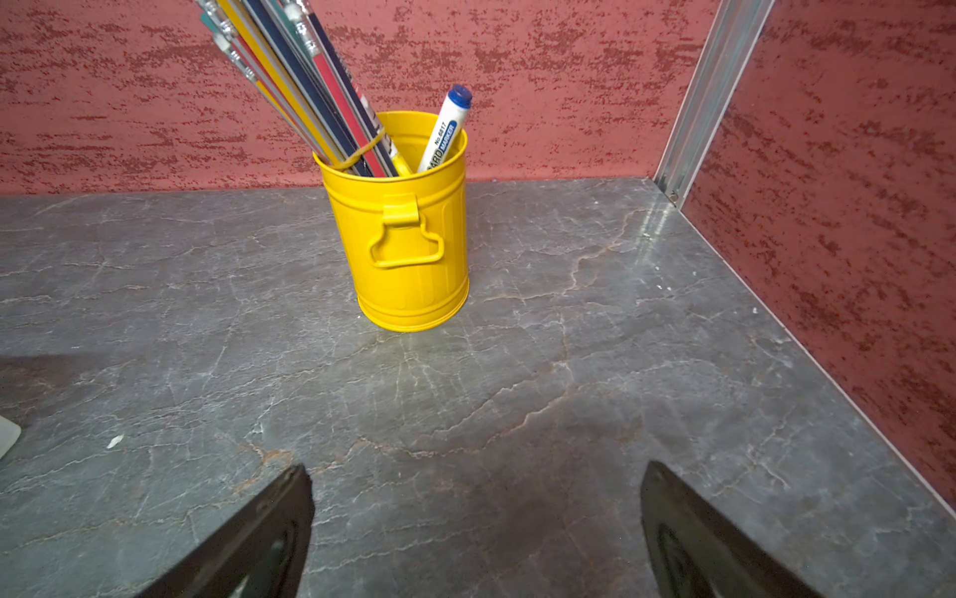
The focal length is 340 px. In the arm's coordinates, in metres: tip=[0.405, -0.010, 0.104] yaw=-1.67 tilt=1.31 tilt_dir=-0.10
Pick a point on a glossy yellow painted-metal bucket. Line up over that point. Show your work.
Glossy yellow painted-metal bucket: pixel (400, 219)
Going straight down, the gripper lands at: (476, 567)
Gap right in the image ≈ -0.040 m
Gap up in the image ≈ 0.124 m
Image right, in the arm's axes = (cos(yaw), sin(yaw)) = (cos(-1.67), sin(-1.67)) = (-0.099, -0.995)
Image up, in the arm's axes = (-sin(yaw), cos(yaw)) = (0.995, -0.099)
Move = gap right × image right + gap up × image up = -0.040 × (-0.099, -0.995) + 0.124 × (0.995, -0.099) = (0.127, 0.028) m
Target = tip + move = (0.405, -0.010) + (0.127, 0.028) = (0.532, 0.018) m
Length of the move = √(0.127² + 0.028²) = 0.130 m
Lined up already (within 0.02 m)? 0.130 ≥ 0.02, so no
